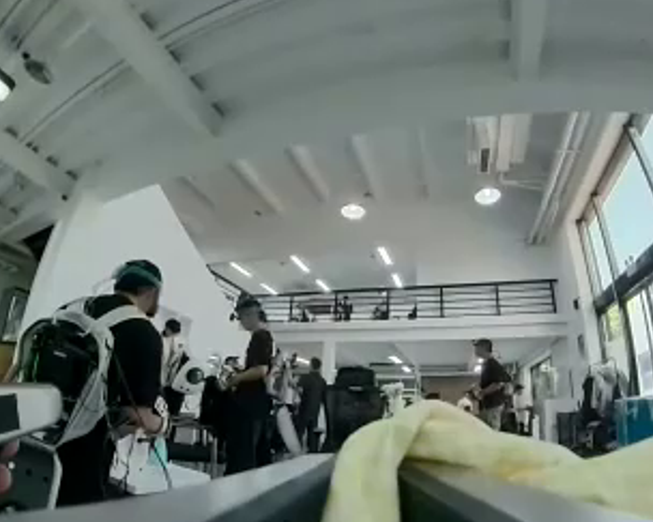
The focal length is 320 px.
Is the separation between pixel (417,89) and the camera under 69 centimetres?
No.

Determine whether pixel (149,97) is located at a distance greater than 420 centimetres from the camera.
No.

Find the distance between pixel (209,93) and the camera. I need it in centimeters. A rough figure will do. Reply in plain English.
Looks like 201 centimetres.

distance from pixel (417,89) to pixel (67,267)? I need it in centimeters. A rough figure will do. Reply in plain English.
I get 303 centimetres.

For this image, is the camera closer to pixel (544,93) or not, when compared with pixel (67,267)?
Yes.

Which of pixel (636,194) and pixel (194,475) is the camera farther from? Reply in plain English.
Pixel (636,194), it's more distant.

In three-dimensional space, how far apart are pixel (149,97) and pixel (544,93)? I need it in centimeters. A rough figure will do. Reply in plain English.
roughly 241 centimetres

